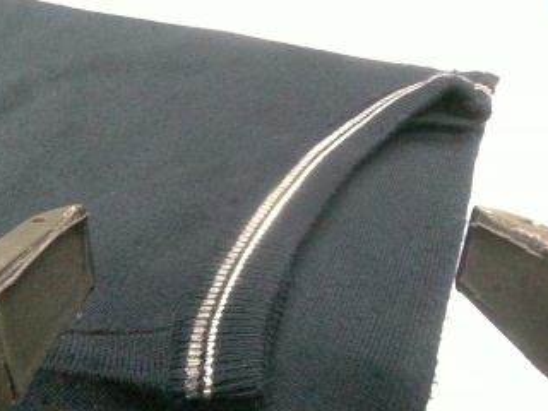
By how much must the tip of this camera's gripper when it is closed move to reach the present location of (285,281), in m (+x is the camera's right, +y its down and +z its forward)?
(0.004, 0.015, 0.002)

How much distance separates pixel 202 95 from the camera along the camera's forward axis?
0.753ft

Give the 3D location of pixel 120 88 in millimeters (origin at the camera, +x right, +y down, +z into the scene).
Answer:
(-99, -76, 232)

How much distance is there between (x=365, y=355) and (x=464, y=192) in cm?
11.1

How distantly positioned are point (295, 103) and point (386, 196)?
0.274 ft

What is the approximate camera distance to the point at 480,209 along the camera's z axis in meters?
0.089

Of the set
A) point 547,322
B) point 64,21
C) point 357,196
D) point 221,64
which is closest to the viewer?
point 547,322

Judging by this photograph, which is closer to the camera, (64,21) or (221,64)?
(221,64)

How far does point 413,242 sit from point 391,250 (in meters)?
0.012

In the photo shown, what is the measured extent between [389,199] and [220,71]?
0.481ft

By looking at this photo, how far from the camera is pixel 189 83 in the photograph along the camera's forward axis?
238 millimetres

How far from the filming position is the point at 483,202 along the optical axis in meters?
0.180

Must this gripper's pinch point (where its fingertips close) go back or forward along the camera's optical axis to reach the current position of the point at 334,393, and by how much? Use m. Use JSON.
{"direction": "back", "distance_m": 0.020}

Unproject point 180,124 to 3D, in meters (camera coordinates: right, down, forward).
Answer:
(-0.054, -0.046, 0.208)

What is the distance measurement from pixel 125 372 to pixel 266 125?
0.149m

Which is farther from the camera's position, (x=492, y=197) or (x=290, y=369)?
(x=492, y=197)

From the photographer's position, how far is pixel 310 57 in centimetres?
25.6

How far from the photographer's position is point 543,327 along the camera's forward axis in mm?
77

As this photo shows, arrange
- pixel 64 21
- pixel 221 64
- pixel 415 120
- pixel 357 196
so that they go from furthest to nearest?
1. pixel 64 21
2. pixel 221 64
3. pixel 415 120
4. pixel 357 196

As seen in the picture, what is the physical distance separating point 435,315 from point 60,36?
0.326m

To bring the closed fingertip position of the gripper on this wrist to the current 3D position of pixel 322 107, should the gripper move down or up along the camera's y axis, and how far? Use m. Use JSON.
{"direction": "up", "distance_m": 0.065}

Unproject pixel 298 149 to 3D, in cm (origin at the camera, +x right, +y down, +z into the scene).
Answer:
(1.2, -2.8, 18.7)

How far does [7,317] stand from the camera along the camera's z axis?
5.9 cm

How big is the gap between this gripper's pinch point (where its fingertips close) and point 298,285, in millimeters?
19

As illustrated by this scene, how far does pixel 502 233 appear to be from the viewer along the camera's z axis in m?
0.084

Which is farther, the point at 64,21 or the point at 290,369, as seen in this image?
the point at 64,21

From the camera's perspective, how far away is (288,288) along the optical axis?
116 mm
